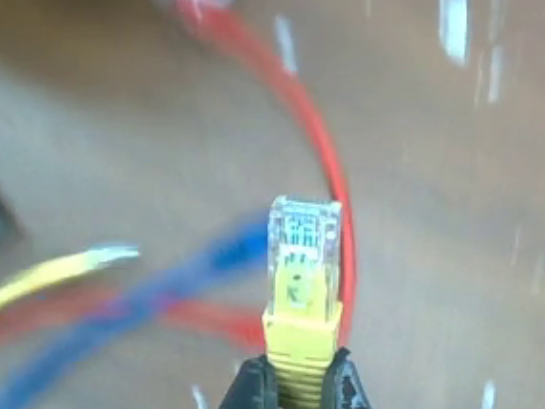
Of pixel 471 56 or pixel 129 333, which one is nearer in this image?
pixel 129 333

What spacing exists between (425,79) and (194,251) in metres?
0.13

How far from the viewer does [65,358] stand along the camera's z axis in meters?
0.31

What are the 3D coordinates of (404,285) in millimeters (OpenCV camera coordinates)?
(58, 36, 329)

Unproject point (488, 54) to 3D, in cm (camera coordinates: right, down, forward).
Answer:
(9.9, -6.8, 34.7)

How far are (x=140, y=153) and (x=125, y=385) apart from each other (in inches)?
3.88

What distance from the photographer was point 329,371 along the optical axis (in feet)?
0.43

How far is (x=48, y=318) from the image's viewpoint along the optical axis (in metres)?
0.32

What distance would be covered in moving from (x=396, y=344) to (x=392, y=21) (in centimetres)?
14.5

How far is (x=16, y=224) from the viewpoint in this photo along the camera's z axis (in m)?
0.32

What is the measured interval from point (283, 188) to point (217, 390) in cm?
9.2

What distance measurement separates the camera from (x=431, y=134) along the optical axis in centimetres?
34.0

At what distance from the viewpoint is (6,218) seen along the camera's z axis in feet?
1.05

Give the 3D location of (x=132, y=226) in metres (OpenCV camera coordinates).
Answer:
(-0.059, 0.010, 0.324)

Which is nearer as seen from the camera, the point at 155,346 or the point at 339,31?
the point at 155,346

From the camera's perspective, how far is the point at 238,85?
33.6 centimetres

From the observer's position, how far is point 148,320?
31.9 centimetres

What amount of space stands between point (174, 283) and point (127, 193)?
4.3 cm

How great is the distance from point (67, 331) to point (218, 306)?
64mm

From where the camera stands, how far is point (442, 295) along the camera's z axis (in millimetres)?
330
